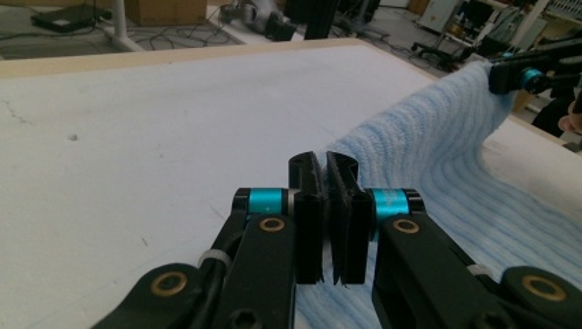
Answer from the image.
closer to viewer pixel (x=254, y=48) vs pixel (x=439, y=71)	pixel (x=254, y=48)
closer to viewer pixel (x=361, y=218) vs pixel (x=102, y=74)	pixel (x=361, y=218)
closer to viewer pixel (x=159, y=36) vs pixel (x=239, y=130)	pixel (x=239, y=130)
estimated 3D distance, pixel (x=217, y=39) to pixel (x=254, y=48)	1948mm
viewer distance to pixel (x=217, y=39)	2151mm
